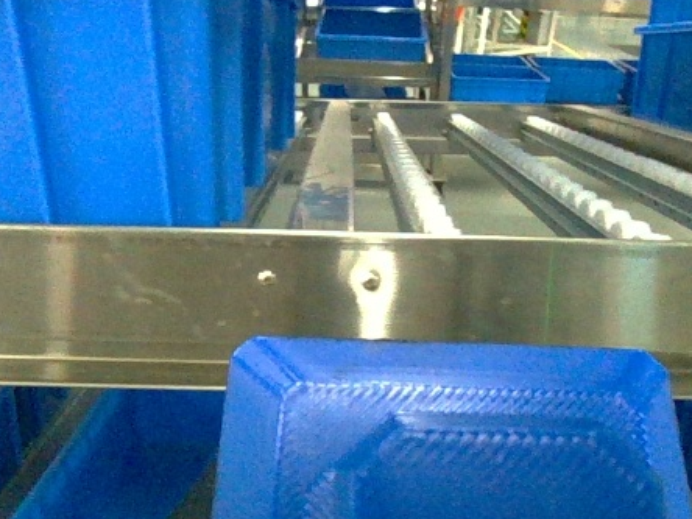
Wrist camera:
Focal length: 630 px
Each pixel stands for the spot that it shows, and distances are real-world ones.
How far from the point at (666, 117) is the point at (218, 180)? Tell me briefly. Approximately 99.0cm.
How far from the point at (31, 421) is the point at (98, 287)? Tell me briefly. Approximately 83.8cm.
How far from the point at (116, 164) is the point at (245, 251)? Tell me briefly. Approximately 8.2cm.
